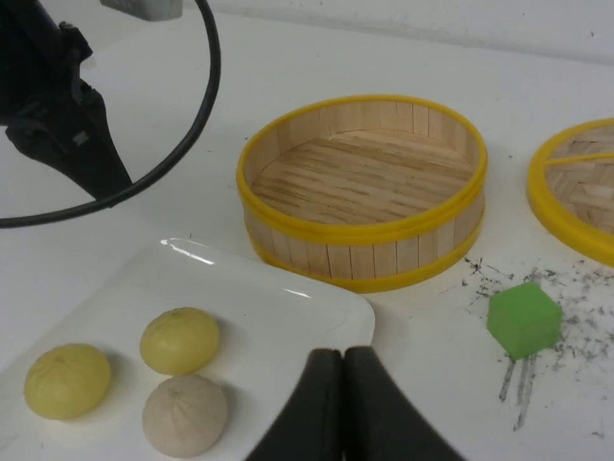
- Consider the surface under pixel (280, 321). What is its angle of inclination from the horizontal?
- 3 deg.
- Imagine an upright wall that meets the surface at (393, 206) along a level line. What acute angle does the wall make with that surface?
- 82 deg.
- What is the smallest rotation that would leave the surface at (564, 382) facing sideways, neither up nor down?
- 90 deg.
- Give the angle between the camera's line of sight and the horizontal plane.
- 38 deg.
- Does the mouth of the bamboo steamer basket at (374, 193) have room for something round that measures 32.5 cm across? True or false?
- False.
